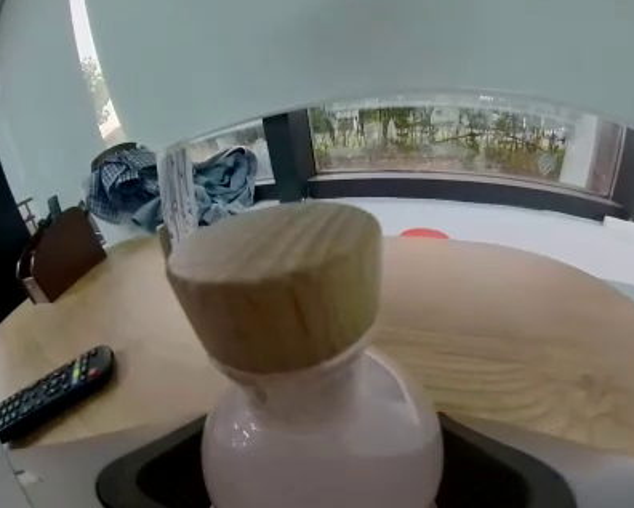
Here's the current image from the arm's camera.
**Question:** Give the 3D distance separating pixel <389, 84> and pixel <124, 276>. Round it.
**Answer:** 0.56 metres.

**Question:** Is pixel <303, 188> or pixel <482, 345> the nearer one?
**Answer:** Pixel <482, 345>.

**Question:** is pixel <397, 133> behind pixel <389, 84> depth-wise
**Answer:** Yep.

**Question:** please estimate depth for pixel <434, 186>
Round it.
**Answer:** 0.58 metres.

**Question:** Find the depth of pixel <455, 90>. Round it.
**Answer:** 0.37 metres.

